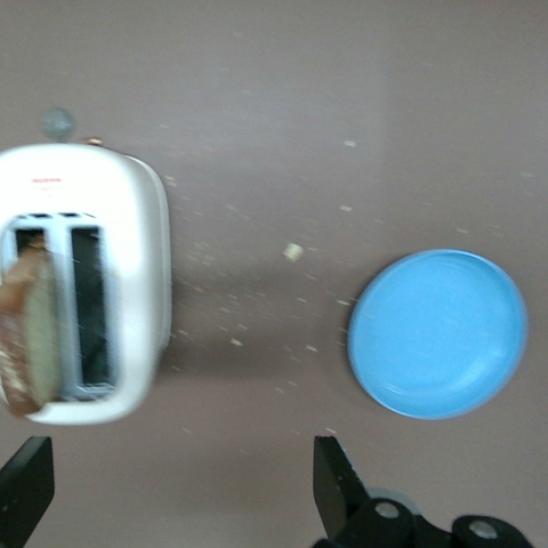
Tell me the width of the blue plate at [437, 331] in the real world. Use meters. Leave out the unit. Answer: 0.208
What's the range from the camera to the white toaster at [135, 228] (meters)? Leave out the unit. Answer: 0.337
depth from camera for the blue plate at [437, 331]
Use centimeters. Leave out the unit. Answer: 51.8
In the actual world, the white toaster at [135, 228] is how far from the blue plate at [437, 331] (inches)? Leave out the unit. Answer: 15.1
